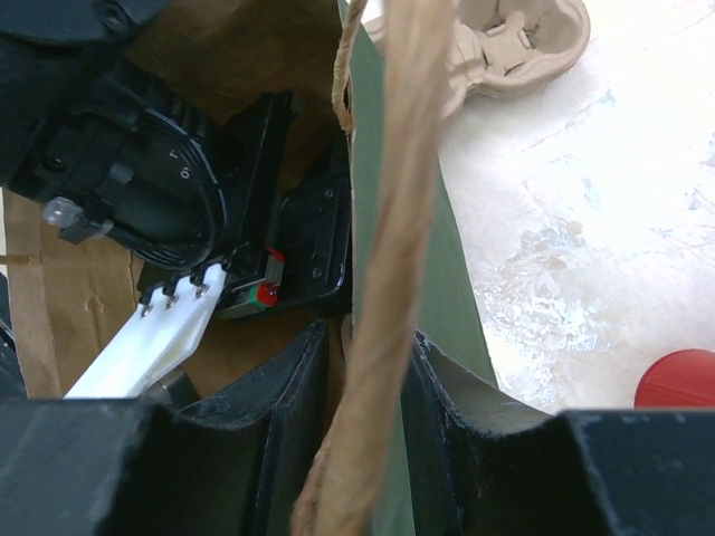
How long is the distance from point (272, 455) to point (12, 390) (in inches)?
19.02

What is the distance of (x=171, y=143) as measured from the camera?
14.5 centimetres

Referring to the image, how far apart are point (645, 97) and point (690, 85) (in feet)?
0.141

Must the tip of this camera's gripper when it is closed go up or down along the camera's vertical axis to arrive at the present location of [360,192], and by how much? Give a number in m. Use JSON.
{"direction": "up", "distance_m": 0.046}

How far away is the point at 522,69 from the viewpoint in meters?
0.354

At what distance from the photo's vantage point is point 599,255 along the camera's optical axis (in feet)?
1.302

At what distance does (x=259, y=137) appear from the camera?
0.167m

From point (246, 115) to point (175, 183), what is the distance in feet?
0.165

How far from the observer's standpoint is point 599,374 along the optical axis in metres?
0.389

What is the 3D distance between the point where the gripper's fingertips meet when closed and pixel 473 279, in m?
0.272

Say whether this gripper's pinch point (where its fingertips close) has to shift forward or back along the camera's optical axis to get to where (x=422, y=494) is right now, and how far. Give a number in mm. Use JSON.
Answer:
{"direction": "back", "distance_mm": 60}

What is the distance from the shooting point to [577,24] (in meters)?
0.352

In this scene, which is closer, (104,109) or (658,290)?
(104,109)

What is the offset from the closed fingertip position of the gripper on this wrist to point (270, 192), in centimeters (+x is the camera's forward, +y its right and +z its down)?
(1.4, -3.4, -4.9)

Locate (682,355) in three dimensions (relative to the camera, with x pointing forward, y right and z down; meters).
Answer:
(0.375, 0.272, 0.070)

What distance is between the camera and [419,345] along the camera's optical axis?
115 millimetres

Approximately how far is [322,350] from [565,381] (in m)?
0.333

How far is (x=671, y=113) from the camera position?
15.85 inches

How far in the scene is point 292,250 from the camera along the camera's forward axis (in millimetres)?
162

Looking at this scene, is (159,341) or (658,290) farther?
(658,290)

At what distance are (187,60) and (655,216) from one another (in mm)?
403

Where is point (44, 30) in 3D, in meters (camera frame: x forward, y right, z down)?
(0.108, -0.080, -0.061)

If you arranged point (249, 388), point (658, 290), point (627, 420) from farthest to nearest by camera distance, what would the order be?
point (658, 290)
point (249, 388)
point (627, 420)

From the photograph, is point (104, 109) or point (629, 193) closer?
point (104, 109)

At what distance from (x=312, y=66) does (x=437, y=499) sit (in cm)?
18.1

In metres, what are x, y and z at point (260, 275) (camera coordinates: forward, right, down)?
(0.149, -0.036, 0.000)

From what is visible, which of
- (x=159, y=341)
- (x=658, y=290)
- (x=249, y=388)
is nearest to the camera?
(x=249, y=388)
